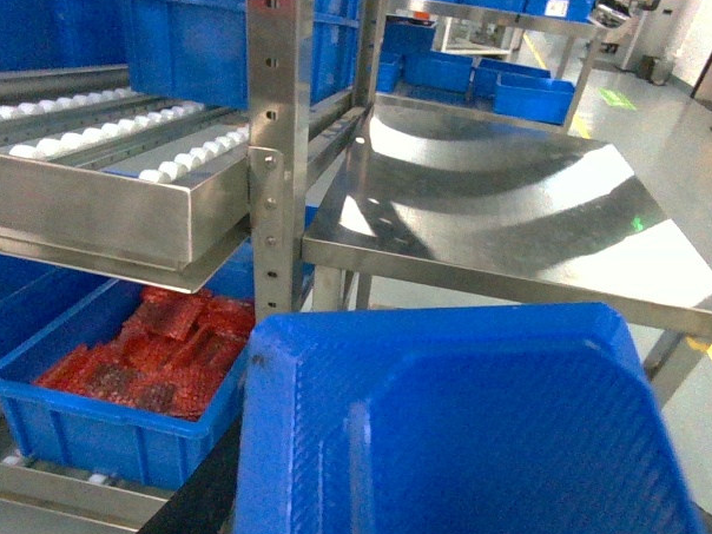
Which one's nearer, the point at (92, 258) or the point at (204, 363)?
the point at (92, 258)
Estimate the distance from the camera to the point at (500, 217). In m, please.
0.706 m
Please report the distance between the lens and the point at (499, 278). In m, please.
0.581 m
Roughly how far is the point at (499, 278) from the point at (548, 211) in the actual scene in m?
0.225 m
What's the z-distance of the point at (15, 416) from the camera in m?
0.718 m
what depth is the point at (548, 211) at
In m, please.
0.739 m
What distance separates the point at (492, 430) from the camera in m?
0.068 m
Length of the straight line joining the point at (500, 217) and the point at (15, 416) in m?
0.783 m
